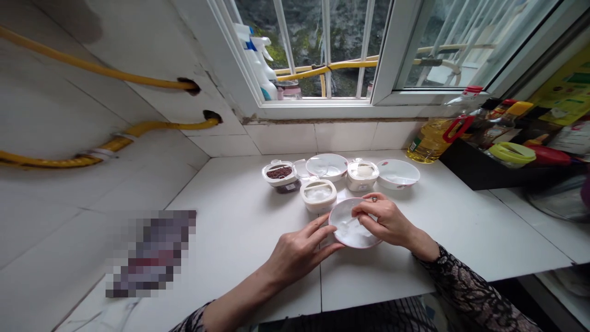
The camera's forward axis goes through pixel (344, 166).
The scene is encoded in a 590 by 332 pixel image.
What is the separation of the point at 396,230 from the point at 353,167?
0.199 meters

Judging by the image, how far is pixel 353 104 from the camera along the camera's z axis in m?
0.440

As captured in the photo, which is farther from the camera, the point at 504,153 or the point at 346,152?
the point at 346,152

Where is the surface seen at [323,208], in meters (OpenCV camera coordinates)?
(-0.045, 0.122, 0.317)

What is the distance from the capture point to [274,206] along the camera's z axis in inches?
14.22

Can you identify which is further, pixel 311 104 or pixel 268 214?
pixel 311 104

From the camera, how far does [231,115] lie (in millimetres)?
384

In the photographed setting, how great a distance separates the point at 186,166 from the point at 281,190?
32.0 centimetres

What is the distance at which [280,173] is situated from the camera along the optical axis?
342mm

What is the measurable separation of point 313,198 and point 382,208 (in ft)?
0.474

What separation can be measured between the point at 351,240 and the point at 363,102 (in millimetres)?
489

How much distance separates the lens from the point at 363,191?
38.8 cm

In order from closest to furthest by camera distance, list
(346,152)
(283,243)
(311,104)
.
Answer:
(283,243), (311,104), (346,152)

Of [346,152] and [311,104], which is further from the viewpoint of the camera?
[346,152]

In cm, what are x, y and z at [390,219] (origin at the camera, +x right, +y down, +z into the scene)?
(7.2, 10.7, 22.1)

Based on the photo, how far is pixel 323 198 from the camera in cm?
30.3

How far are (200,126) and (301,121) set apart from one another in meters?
0.261

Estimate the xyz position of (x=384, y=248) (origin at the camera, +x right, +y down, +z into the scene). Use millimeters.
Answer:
(82, 214, 287)

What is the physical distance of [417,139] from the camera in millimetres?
488

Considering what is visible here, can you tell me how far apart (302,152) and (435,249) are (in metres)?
0.485

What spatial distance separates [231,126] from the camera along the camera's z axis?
41.2 cm

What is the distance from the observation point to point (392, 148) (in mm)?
573

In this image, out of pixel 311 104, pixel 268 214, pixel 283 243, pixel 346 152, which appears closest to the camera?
pixel 283 243
